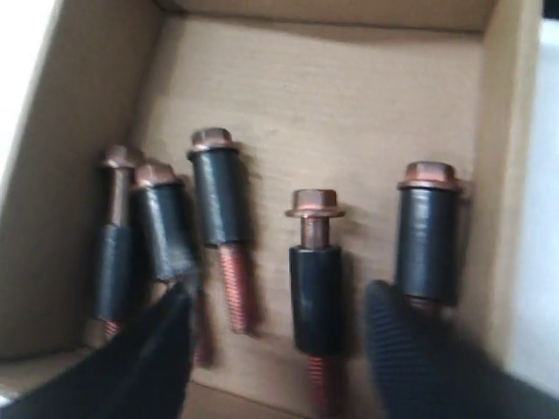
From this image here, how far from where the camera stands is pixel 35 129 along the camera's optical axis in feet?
0.469

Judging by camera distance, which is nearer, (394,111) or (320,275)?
(320,275)

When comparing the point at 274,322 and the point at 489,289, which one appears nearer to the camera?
the point at 489,289

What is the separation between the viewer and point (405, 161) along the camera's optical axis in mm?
157

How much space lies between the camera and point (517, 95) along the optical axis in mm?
105

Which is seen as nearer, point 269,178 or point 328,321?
point 328,321

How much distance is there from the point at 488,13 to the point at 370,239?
0.286ft

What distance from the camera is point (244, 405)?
146 mm

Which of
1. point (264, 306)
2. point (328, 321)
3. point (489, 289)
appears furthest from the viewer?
point (264, 306)

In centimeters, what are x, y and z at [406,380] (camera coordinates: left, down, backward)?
(-2.5, 3.9, -9.0)

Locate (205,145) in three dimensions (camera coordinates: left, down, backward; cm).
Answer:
(2.9, -1.7, -15.8)

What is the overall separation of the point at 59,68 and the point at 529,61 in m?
0.144

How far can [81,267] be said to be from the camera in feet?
0.546

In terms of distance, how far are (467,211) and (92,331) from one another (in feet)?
0.487

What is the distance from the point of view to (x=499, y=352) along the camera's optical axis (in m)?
0.096

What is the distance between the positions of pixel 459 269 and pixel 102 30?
15.2 cm

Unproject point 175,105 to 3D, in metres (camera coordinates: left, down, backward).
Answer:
(0.047, -0.037, -0.184)

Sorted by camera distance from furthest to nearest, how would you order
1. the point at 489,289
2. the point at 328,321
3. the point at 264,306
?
the point at 264,306 > the point at 328,321 > the point at 489,289

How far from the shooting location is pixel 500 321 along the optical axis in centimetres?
9.7

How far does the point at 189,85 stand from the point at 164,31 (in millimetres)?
29

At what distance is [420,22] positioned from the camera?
16.0 centimetres

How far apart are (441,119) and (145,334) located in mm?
124

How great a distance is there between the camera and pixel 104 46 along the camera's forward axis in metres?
0.163
